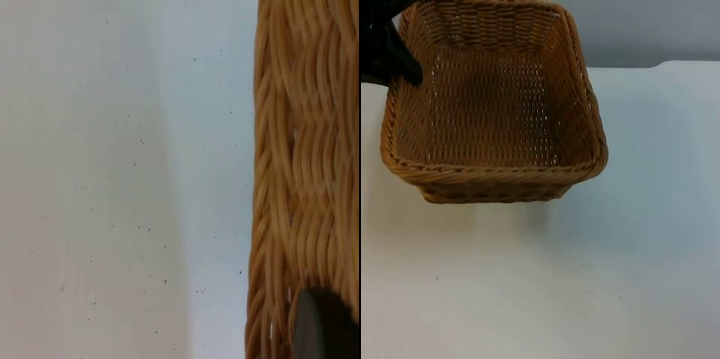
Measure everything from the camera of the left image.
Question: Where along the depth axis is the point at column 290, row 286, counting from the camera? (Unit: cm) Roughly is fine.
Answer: 12 cm

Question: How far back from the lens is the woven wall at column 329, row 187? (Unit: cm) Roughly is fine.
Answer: 11 cm

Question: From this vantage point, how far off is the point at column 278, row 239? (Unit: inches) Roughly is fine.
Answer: 5 in

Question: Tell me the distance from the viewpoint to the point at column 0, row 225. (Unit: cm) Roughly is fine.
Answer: 23 cm

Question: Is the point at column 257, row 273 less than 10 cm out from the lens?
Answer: no

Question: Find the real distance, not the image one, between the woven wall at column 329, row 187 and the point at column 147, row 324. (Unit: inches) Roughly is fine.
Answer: 7 in

